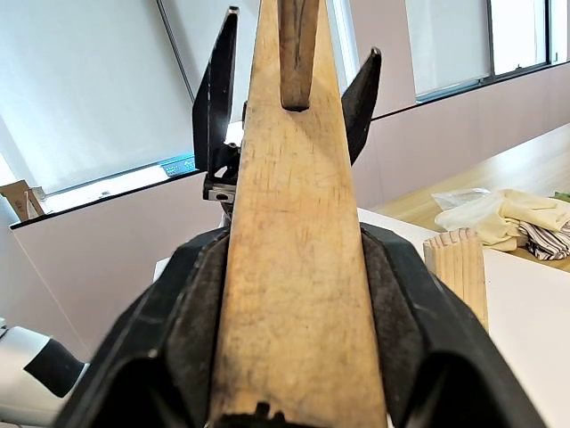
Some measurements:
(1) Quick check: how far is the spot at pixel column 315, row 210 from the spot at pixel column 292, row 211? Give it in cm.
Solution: About 0.8 cm apart.
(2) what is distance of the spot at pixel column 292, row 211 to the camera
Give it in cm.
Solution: 8.6 cm or so.
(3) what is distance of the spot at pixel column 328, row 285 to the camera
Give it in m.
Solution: Its depth is about 0.074 m.
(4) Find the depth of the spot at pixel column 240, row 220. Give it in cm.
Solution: It's roughly 8.3 cm from the lens.
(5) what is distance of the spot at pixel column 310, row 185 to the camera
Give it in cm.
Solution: The camera is 9.2 cm from the spot at pixel column 310, row 185.
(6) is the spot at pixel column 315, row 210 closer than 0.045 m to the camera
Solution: nope
